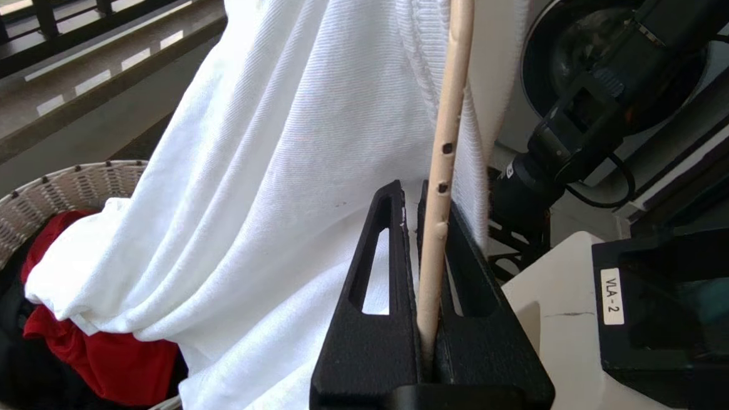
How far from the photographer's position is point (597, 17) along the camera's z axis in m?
1.25

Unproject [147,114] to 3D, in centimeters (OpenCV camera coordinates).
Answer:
(-49.8, -20.9, 95.6)

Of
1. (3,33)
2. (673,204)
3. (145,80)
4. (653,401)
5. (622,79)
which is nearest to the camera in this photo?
(653,401)

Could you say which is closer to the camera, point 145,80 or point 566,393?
point 566,393

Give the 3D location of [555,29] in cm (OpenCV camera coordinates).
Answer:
(60.5, -55.4, 127.5)

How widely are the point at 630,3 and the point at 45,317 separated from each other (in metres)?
1.55

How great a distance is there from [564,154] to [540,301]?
0.884 ft

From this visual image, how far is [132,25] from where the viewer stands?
2.985ft

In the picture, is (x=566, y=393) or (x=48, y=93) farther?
(x=48, y=93)

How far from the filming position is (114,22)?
0.85 m

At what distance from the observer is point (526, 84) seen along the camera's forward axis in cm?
138.2

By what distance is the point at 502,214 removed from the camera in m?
0.59

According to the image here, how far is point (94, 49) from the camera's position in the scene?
832mm

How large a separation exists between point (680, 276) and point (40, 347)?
0.61 m

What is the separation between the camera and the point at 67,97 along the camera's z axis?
2.403 feet

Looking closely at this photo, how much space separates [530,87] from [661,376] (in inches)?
55.13

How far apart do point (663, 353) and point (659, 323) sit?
0.03 metres

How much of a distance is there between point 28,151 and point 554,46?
1.41 m

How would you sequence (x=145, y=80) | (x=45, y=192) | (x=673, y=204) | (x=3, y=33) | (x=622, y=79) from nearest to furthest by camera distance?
(x=622, y=79)
(x=45, y=192)
(x=3, y=33)
(x=145, y=80)
(x=673, y=204)

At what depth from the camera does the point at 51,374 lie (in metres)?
0.46

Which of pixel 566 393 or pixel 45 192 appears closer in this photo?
pixel 566 393

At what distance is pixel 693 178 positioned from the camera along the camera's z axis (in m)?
1.29

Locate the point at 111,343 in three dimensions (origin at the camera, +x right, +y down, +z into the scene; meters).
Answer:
(-0.277, 0.152, 0.450)
